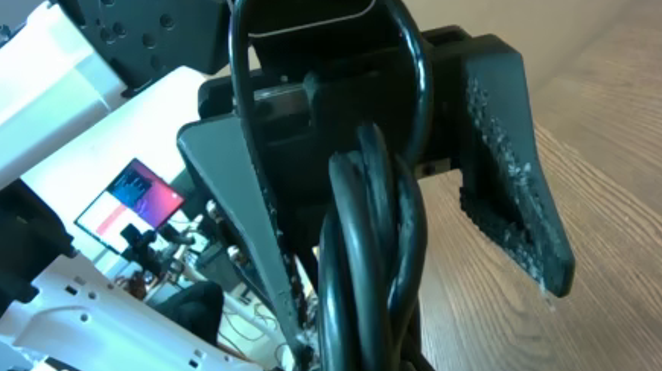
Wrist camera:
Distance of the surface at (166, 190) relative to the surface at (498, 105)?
2970 millimetres

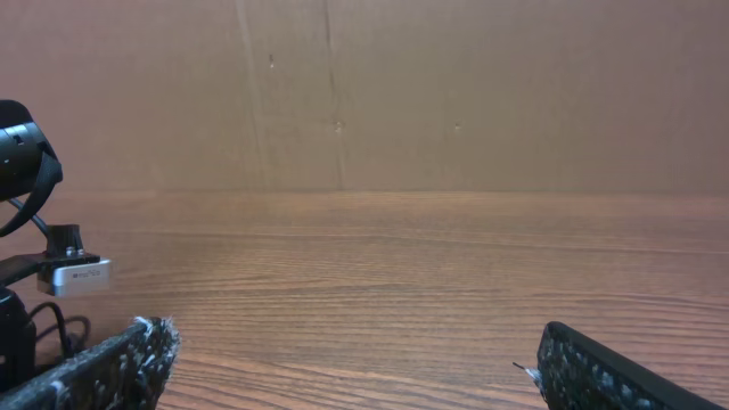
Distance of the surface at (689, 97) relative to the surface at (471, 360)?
486 millimetres

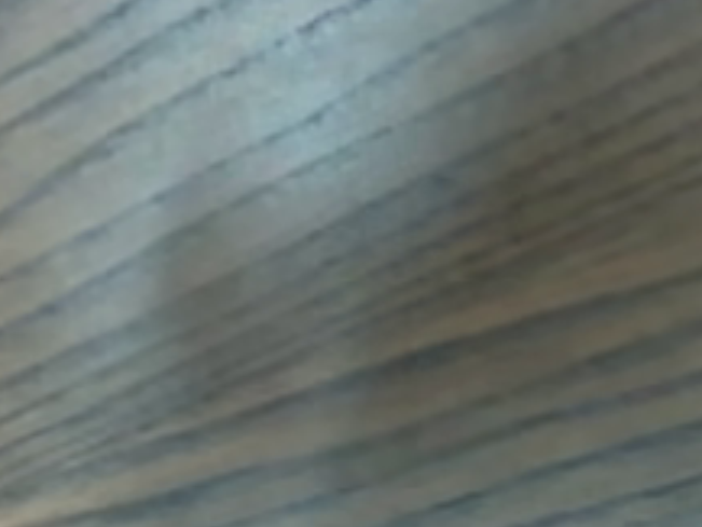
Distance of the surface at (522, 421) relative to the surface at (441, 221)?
37 millimetres

